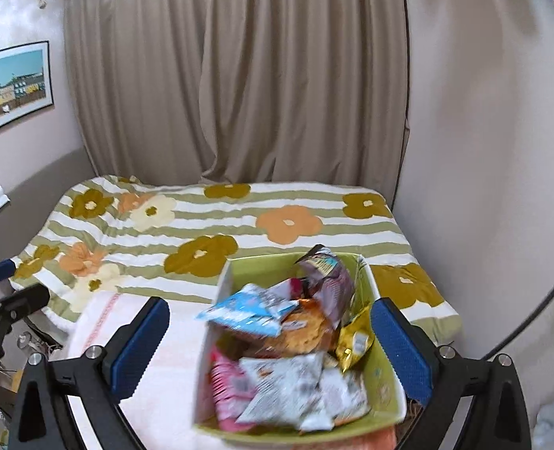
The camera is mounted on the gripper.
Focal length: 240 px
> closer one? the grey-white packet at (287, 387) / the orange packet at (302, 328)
the grey-white packet
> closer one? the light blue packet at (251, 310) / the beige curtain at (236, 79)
the light blue packet
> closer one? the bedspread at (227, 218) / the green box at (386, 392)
the green box
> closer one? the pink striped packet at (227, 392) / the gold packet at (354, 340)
the pink striped packet
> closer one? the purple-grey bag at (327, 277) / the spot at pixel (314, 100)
the purple-grey bag at (327, 277)
